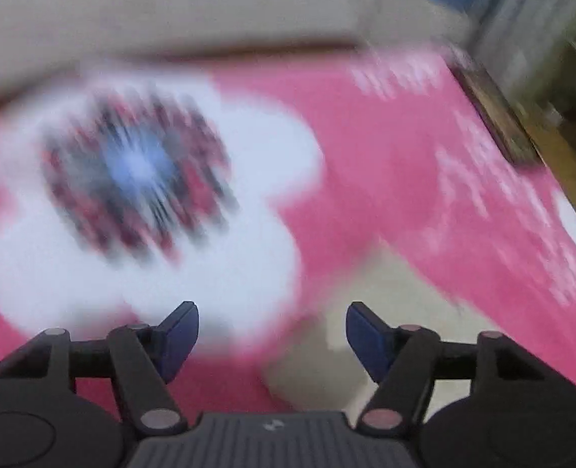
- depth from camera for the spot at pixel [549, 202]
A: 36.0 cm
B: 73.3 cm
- A
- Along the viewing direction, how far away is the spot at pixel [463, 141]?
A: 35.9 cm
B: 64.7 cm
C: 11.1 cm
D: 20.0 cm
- A
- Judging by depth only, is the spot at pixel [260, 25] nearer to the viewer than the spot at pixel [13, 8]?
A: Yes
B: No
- B
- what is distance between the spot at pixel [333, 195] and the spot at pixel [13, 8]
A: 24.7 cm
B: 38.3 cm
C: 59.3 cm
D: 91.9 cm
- D
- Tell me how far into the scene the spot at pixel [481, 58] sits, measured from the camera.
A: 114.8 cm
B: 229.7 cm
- A
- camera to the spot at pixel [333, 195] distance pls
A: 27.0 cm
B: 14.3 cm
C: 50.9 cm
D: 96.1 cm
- A
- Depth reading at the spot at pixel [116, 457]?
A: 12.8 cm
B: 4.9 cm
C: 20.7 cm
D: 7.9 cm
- B
